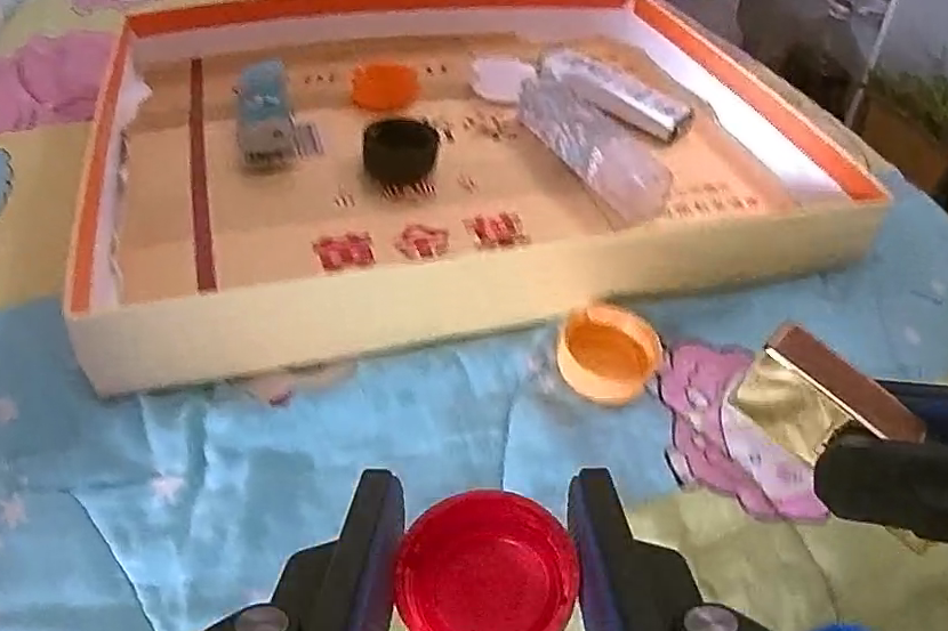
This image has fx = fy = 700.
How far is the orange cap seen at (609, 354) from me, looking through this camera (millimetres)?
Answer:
213 mm
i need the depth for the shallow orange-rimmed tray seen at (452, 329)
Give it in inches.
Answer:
8.2 in
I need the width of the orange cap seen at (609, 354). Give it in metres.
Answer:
0.032 m
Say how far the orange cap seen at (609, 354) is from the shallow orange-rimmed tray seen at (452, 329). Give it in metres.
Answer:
0.048 m
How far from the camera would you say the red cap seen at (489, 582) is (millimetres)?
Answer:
107 mm
